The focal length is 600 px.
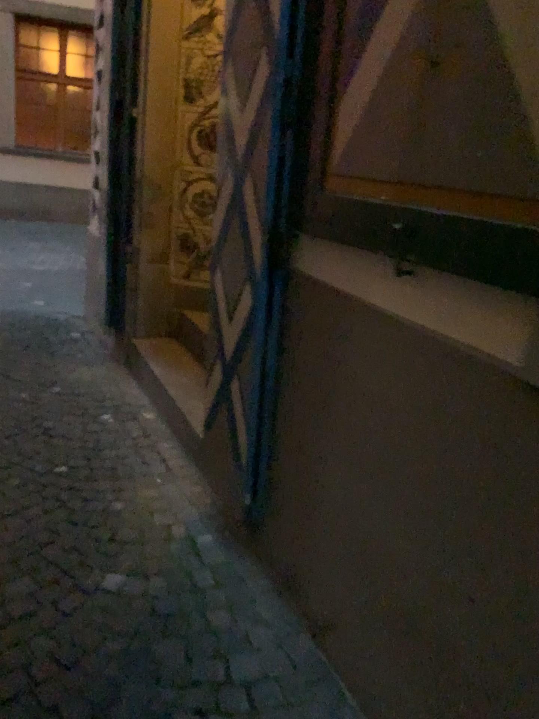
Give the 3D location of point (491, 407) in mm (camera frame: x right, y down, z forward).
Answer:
(391, 98, 1059)

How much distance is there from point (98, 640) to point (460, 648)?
3.24 feet

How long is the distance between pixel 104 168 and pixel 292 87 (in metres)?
2.10

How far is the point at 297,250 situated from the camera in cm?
166

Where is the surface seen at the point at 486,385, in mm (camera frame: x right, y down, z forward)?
(384, 59, 1068)

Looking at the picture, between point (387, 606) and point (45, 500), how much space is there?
1436 mm

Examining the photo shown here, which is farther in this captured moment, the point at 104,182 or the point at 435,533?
the point at 104,182

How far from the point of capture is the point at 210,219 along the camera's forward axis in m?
3.43

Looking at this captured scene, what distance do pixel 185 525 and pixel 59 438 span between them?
0.89 meters

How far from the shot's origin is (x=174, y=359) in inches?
126

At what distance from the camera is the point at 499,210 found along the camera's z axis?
1.00 m

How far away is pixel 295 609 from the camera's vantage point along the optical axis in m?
1.77

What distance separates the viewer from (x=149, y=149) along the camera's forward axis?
3281 mm

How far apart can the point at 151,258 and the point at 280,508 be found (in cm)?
205

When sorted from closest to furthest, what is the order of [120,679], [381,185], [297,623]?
[381,185] → [120,679] → [297,623]

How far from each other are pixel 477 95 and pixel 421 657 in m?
1.10

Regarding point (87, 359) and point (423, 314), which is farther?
point (87, 359)

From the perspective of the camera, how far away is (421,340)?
1.22 meters

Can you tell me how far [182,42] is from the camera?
3189mm

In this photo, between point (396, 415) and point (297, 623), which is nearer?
point (396, 415)

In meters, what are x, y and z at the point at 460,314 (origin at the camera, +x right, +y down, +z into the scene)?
(0.36, -0.07, 1.13)

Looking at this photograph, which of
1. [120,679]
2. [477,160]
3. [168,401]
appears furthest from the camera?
[168,401]

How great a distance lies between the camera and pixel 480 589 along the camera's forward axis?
1.10 metres
